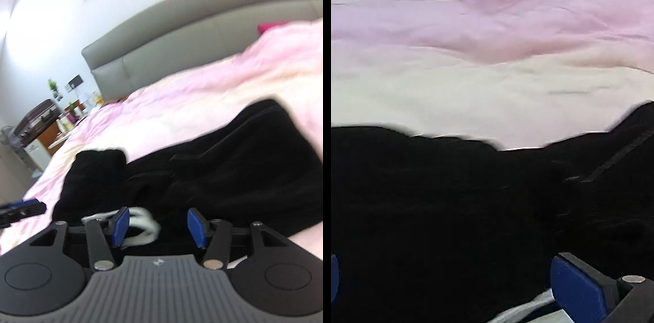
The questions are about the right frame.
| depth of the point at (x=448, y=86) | 54 cm |
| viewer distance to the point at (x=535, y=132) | 49 cm |
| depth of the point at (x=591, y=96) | 59 cm |
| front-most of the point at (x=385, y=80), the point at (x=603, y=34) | The point at (x=385, y=80) |
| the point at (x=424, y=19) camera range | 68 cm |
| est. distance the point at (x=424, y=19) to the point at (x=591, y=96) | 31 cm |
